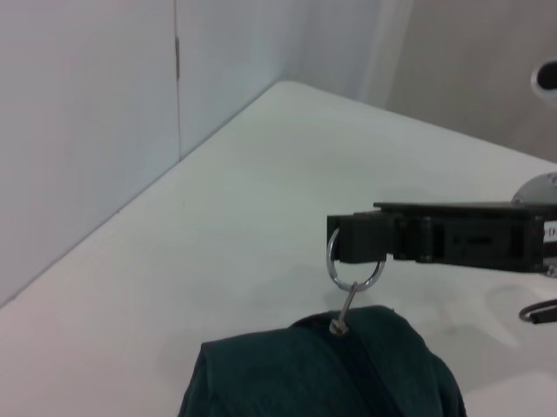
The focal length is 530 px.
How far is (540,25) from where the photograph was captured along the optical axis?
118.7cm

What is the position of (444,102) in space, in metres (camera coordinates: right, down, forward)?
(0.439, -0.278, 1.372)

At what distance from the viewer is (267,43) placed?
2.293ft

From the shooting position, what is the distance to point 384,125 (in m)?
0.726

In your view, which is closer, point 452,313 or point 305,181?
point 452,313

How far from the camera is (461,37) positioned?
1309 millimetres

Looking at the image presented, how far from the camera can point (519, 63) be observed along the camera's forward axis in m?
1.242

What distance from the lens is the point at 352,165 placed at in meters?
0.650

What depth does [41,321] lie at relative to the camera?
1.428ft

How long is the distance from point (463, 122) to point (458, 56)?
16.5cm

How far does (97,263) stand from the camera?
486 millimetres

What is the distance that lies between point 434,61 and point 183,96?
988mm

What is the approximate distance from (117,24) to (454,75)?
1.096 meters

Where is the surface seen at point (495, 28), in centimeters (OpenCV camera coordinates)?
(51.9, -42.8, 125.1)

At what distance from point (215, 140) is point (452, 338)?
1.150ft

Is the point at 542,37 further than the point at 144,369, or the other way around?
the point at 542,37

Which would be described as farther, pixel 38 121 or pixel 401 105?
pixel 401 105
